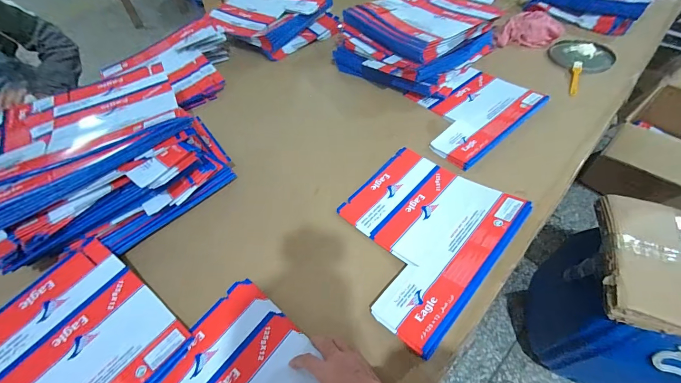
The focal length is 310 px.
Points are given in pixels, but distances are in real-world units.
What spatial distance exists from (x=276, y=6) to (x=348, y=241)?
0.962 metres

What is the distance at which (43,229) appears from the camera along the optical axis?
531 mm

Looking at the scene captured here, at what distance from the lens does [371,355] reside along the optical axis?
1.585ft

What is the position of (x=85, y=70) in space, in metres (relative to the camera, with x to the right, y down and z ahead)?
(-0.918, -0.438, 1.118)

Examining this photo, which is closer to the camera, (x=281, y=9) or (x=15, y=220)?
(x=15, y=220)

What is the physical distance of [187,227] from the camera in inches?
24.90

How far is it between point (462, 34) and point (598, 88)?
16.22 inches

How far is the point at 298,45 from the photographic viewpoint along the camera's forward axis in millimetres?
1109

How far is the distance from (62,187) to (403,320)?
0.600 m

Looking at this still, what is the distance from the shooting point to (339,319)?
0.520m

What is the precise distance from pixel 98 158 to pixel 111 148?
28 millimetres

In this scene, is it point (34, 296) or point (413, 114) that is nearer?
point (34, 296)

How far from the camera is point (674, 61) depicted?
1590 mm

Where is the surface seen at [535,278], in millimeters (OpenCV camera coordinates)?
(759, 340, 1209)

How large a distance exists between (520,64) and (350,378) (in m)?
1.018

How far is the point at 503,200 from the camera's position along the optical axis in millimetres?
603

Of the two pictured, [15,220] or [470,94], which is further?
[470,94]

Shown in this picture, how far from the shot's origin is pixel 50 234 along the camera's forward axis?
1.777 feet

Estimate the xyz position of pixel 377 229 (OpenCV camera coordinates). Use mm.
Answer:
(73, 76, 617)

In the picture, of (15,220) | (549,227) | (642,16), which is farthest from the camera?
(549,227)

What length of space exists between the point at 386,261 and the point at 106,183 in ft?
1.731

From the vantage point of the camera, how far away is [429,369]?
46.4 centimetres

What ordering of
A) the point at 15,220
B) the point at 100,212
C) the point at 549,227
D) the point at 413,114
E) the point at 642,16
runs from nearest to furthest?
the point at 15,220 < the point at 100,212 < the point at 413,114 < the point at 642,16 < the point at 549,227
